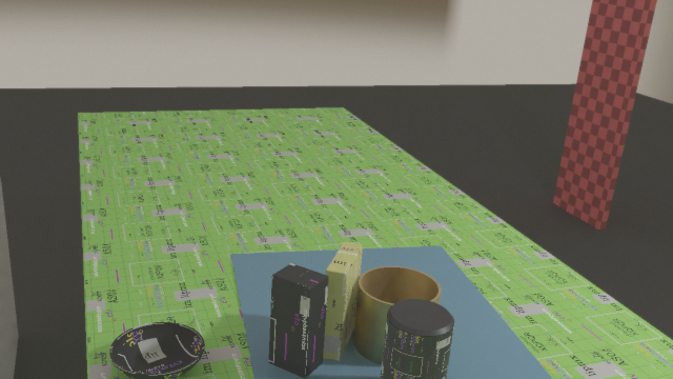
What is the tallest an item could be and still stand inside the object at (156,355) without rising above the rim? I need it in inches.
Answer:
1.1 in
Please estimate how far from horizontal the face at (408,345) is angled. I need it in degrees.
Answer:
90 deg
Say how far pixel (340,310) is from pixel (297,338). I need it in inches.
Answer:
2.5 in
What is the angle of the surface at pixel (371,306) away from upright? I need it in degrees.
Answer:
0 deg
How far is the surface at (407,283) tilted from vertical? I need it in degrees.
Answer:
0 deg
